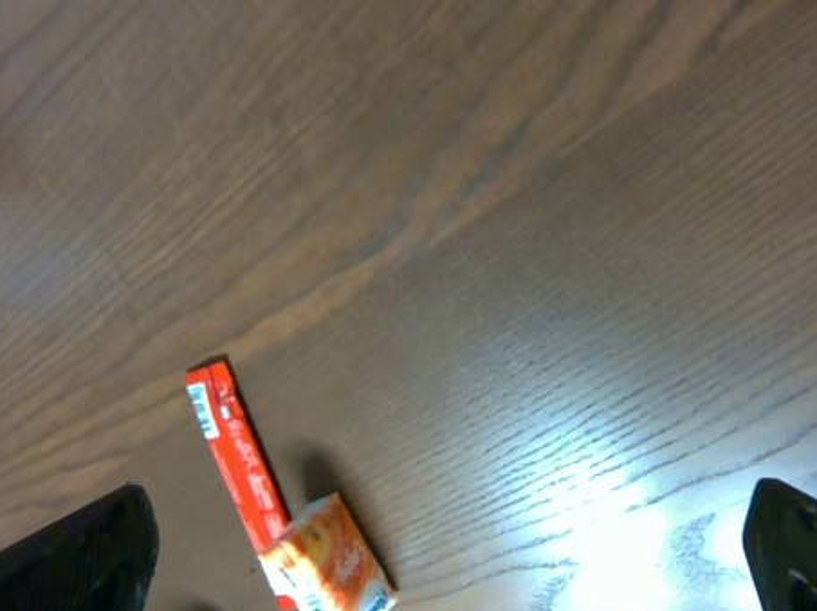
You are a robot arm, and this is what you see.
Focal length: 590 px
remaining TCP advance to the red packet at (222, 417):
0.211 m
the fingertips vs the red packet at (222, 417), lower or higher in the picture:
lower
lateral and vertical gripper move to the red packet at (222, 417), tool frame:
left 0.127 m; down 0.119 m
